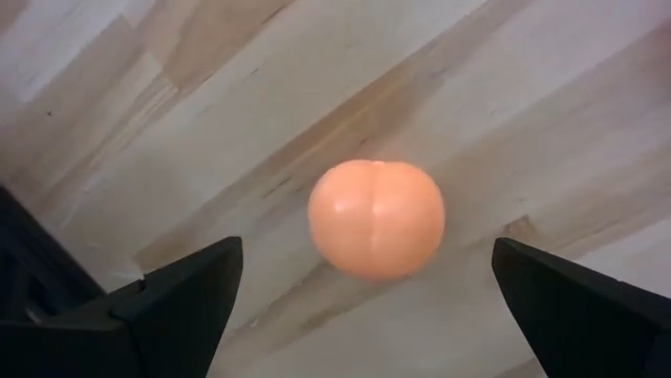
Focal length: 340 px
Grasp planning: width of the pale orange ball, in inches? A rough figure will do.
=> About 2 inches
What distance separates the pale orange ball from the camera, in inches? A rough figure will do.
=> About 5 inches
